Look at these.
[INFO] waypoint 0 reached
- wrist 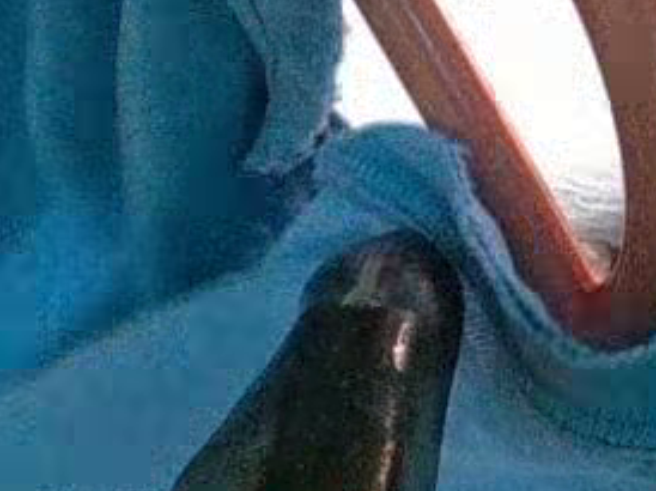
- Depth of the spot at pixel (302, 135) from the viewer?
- 12.5cm
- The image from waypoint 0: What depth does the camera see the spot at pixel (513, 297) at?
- 9.1cm
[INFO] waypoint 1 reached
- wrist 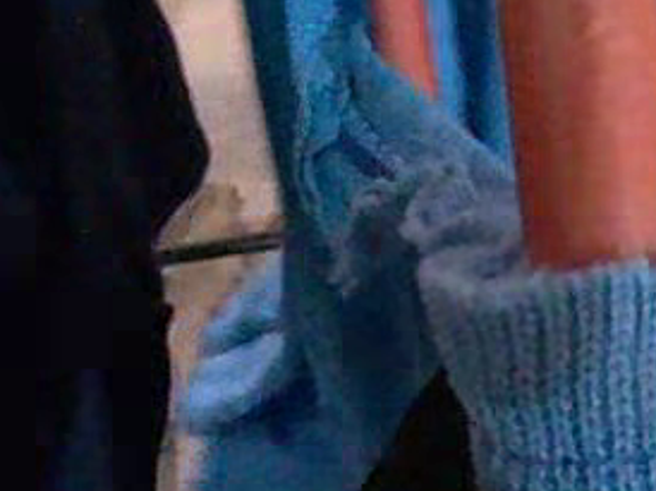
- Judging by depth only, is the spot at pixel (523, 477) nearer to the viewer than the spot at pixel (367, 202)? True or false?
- true
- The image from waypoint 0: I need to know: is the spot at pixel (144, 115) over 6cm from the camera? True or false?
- true
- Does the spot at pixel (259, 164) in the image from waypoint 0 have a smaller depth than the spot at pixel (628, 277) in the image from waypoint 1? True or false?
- false
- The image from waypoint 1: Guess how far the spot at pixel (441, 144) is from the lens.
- 9.9cm
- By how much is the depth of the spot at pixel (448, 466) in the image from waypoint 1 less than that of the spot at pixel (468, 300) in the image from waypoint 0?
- 2.4cm
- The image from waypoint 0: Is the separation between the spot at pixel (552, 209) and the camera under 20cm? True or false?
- true
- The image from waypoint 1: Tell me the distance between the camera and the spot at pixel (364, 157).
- 10.9cm
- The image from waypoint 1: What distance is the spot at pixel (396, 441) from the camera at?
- 7.6cm
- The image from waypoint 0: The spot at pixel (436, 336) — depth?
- 8.0cm
